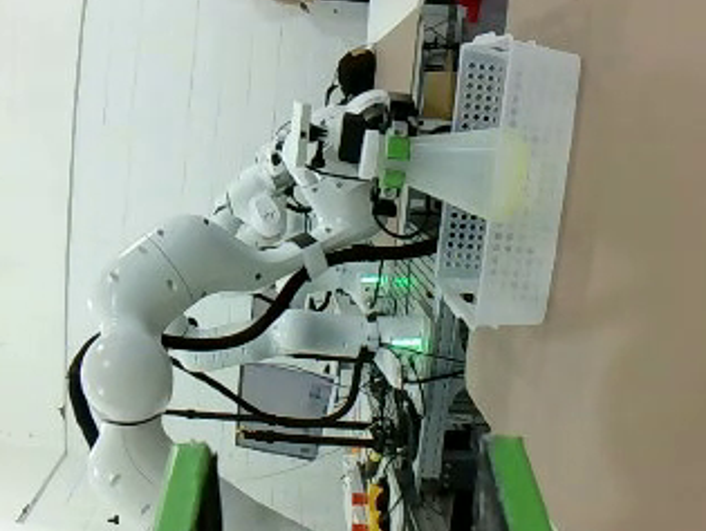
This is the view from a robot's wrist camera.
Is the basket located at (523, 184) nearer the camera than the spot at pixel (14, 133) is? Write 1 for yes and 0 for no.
1

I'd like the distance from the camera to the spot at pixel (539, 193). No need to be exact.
The spot at pixel (539, 193) sits about 0.76 m away.

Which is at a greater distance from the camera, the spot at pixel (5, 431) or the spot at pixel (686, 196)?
The farther one is the spot at pixel (5, 431).

